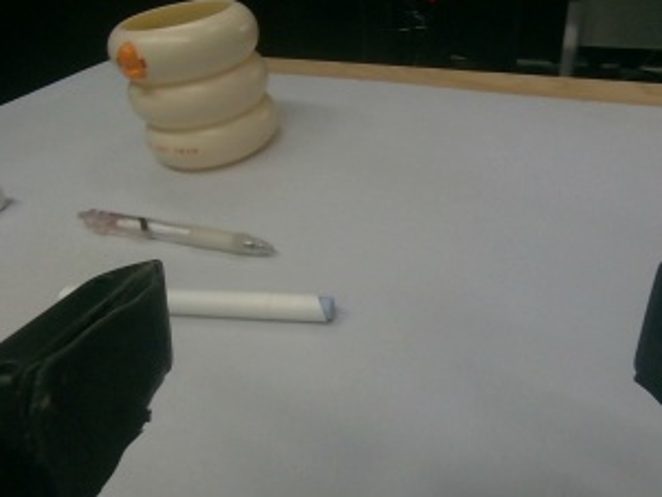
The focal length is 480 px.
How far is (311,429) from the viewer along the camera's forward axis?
7.16 inches

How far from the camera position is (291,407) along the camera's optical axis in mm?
191

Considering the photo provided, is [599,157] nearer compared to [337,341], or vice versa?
[337,341]

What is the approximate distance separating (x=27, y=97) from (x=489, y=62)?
1725mm

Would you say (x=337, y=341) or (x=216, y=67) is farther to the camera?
(x=216, y=67)

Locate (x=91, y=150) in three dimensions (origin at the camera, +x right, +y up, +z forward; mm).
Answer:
(-208, 85, 425)

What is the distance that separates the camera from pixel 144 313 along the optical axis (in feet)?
0.253

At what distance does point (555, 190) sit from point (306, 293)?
0.521ft

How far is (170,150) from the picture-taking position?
351mm

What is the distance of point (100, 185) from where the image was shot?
14.53 inches

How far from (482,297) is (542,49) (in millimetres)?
1856

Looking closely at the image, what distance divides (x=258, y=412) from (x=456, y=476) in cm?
8.0

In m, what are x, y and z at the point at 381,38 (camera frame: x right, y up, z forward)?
(0.185, 0.760, 1.725)

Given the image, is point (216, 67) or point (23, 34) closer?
point (216, 67)

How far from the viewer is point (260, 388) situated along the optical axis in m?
0.201

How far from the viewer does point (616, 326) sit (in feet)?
0.636

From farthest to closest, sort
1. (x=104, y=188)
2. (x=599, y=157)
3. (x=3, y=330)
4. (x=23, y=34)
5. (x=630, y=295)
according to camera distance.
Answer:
(x=23, y=34)
(x=104, y=188)
(x=599, y=157)
(x=3, y=330)
(x=630, y=295)

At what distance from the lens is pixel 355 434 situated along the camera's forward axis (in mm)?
178

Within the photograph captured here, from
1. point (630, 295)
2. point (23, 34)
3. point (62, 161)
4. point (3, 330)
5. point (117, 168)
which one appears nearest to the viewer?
point (630, 295)

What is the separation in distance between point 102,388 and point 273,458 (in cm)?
12.3

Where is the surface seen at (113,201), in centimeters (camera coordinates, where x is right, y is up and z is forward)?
(-15.5, 3.4, 34.8)

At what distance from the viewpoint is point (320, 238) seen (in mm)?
275
